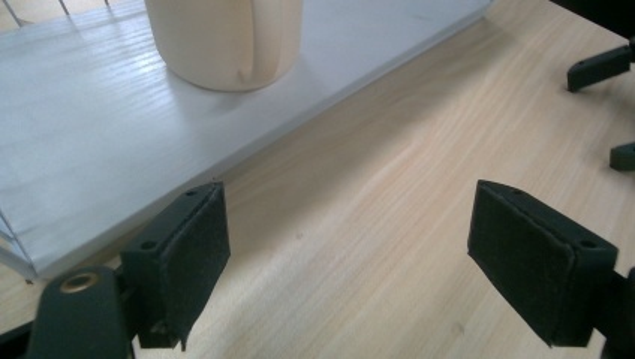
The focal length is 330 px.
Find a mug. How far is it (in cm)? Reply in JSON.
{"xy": [225, 41], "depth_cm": 16.4}
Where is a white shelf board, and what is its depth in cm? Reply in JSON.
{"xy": [83, 150], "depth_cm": 15.4}
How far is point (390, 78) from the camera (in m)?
0.248
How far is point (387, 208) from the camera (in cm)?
18.1
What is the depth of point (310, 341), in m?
0.137
